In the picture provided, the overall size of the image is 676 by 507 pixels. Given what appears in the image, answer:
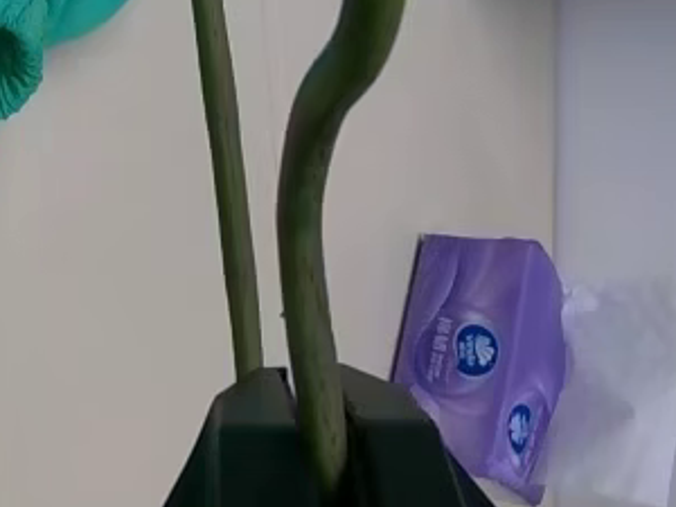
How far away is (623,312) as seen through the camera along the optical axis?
1.494 ft

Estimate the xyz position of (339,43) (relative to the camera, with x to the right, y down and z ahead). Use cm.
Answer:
(0.0, -1.5, 6.5)

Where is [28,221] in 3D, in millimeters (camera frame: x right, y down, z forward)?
(-78, -8, 218)

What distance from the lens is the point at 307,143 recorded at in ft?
0.231

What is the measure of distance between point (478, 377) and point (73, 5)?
0.904 ft

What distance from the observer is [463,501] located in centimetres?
7.0

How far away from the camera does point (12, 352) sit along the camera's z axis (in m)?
0.215

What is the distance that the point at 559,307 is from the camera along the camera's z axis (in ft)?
1.508

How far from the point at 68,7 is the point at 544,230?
526 mm

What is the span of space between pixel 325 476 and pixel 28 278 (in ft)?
0.545

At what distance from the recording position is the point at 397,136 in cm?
43.6

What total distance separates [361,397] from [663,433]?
14.61 inches

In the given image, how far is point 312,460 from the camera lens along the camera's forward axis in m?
0.073

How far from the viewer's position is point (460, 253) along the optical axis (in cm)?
44.8

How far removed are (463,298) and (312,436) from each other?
370mm

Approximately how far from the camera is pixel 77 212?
23.5cm

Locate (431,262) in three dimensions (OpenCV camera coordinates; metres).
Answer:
(0.046, 0.005, 0.453)

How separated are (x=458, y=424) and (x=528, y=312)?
0.209ft
